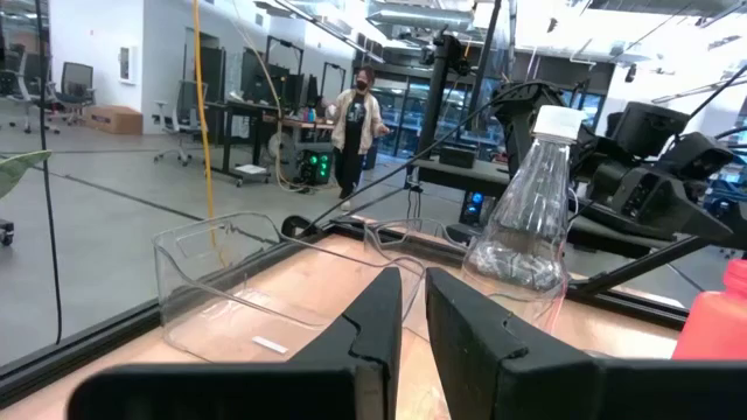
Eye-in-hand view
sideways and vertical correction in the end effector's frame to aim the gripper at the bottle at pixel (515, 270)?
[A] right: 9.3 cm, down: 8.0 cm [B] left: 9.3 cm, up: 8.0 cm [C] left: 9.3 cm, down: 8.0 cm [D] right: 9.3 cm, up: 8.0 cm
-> [A] right: 9.3 cm, down: 8.0 cm
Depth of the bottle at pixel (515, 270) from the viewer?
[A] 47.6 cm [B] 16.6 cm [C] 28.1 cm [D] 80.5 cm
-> [C] 28.1 cm
